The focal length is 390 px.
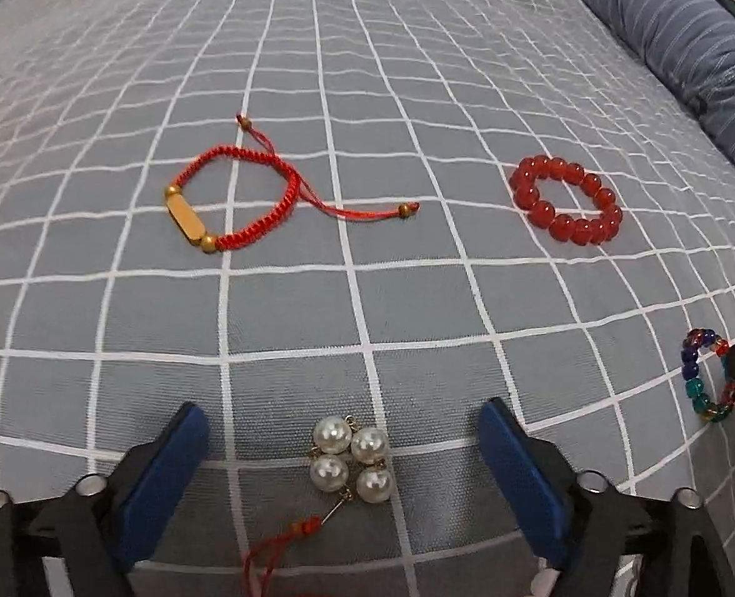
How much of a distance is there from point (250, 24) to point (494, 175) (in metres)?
0.292

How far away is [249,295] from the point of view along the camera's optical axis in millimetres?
138

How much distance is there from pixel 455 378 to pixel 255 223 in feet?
0.324

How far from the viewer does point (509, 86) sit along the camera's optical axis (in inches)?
11.59

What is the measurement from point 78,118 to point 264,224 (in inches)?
7.56

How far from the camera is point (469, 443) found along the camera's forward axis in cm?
12.0

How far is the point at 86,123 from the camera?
0.619 ft

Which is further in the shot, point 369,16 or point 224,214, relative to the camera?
point 369,16

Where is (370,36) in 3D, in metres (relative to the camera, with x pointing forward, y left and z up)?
(0.308, -0.007, 0.252)

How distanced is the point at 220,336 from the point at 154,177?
3.93 inches

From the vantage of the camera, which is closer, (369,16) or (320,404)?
(320,404)

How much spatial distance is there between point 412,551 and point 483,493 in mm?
30

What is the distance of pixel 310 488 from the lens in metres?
0.107

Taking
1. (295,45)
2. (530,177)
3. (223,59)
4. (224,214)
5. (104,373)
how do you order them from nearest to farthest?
1. (104,373)
2. (224,214)
3. (530,177)
4. (223,59)
5. (295,45)

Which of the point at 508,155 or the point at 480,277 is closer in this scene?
the point at 480,277

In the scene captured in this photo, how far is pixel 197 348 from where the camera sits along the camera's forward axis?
123mm

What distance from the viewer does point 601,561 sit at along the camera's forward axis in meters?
0.047

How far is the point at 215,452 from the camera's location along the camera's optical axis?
107 mm

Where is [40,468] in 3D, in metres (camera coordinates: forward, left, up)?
(0.087, 0.112, -0.059)

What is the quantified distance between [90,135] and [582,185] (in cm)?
31.7

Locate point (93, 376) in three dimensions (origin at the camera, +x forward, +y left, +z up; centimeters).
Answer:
(10.9, 9.7, -2.7)

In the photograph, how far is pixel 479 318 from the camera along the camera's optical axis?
146mm

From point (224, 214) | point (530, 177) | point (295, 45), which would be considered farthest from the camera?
point (295, 45)
